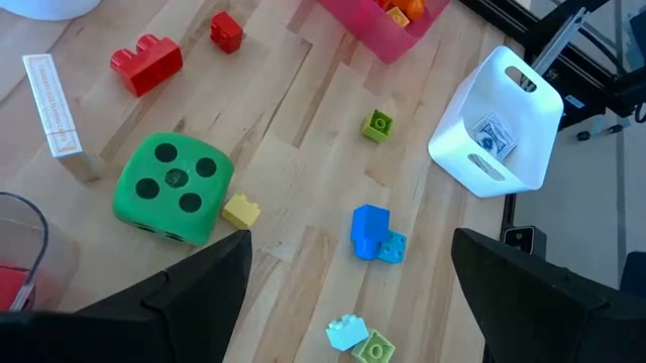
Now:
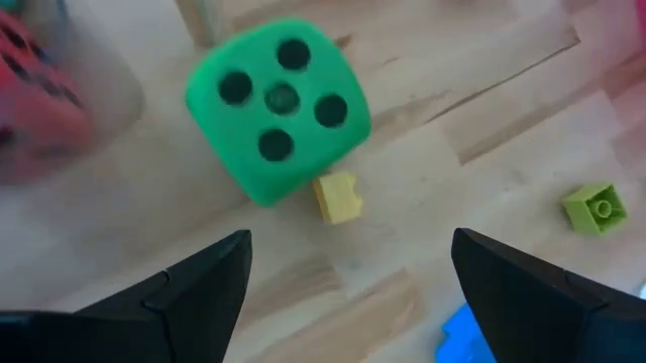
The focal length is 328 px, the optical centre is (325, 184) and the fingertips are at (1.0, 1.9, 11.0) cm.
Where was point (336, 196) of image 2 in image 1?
[240, 210]
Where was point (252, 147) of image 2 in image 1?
[179, 210]
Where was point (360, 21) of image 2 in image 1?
[183, 106]
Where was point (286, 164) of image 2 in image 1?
[202, 209]
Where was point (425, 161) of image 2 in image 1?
[277, 160]
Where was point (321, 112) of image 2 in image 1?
[201, 171]
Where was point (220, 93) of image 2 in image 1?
[141, 195]
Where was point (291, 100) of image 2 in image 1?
[181, 175]
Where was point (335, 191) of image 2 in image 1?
[237, 208]
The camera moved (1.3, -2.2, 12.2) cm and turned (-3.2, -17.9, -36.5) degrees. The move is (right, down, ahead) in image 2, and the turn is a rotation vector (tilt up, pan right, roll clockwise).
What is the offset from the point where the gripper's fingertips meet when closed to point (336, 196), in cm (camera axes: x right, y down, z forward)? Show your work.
Match in image 1: (240, 210)
Lens distortion: small
With the camera's turn undone = (240, 210) rotated by (3.2, 17.9, 36.5) degrees = (345, 169)
Disparity in y = 169 − 196 = -27 px
Pixels from centre = 169 − 184 = -15 px
Depth = (focal length × move down − pixels from centre × move ahead) / disparity = (328 × (-2.2) − (-15) × 12.2) / (-27) = (-721.6 − (-183)) / (-27) = -538.6 / (-27) = 19.9 cm
Right of the camera = (x − centre x) × depth / focal length = (336 − 325) × 19.9 / 328 = 0.7 cm
Down from the camera = (y − centre y) × depth / focal length = (196 − 184) × 19.9 / 328 = 0.7 cm
From the fingertips = (right, down, depth) − fingertips = (0.7, 0.7, 19.9) − (1.0, 1.9, 11.0) = (-0.3, -1.2, 8.9) cm
If I closed now, would that point be between the fingertips? no
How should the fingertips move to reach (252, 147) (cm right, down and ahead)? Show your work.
Match in image 1: (179, 210)
Lens distortion: small
With the camera's turn undone = (179, 210) rotated by (3.2, 17.9, 36.5) degrees = (301, 137)
Disparity in x = 301 − 252 = 49 px
Pixels from centre = 301 − 325 = -24 px
Depth = (focal length × move right − pixels from centre × move ahead) / disparity = (328 × 1.3 − (-24) × 12.2) / 49 = (426.4 − (-292.8)) / 49 = 719.2 / 49 = 14.7 cm
Right of the camera = (x − centre x) × depth / focal length = (252 − 325) × 14.7 / 328 = -3.3 cm
Down from the camera = (y − centre y) × depth / focal length = (147 − 184) × 14.7 / 328 = -1.7 cm
From the fingertips = (right, down, depth) − fingertips = (-3.3, -1.7, 14.7) − (1.0, 1.9, 11.0) = (-4.3, -3.6, 3.7) cm
If I closed now, would that point be between the fingertips? no
